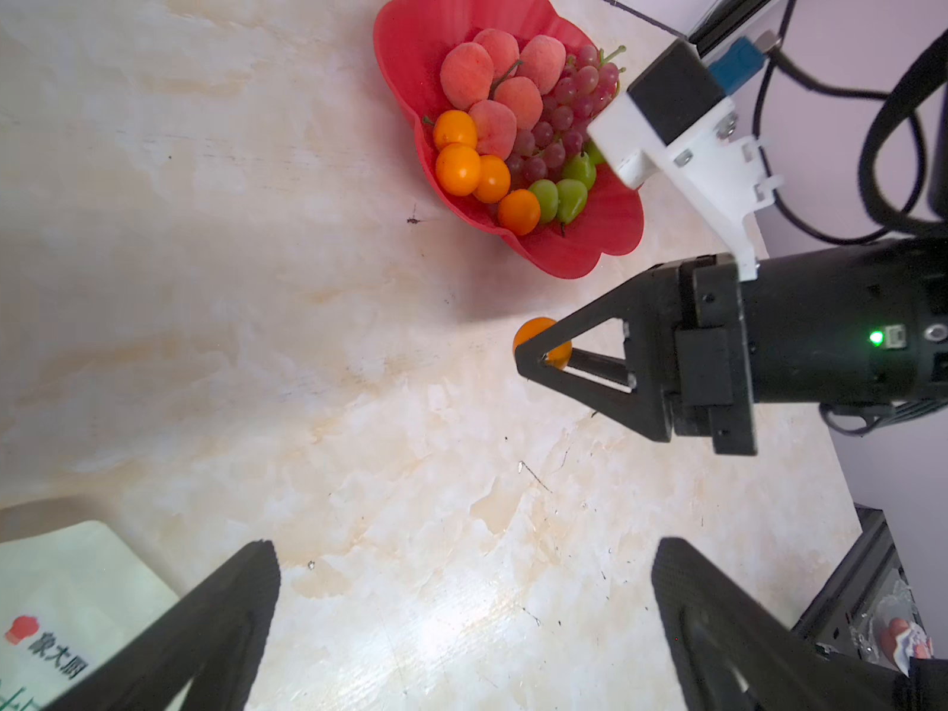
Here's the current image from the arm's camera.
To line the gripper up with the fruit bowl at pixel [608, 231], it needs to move 5.0 in right.
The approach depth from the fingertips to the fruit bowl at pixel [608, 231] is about 10.7 in.
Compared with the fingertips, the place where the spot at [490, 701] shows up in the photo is lower.
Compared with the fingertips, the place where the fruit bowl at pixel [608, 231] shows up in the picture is higher.
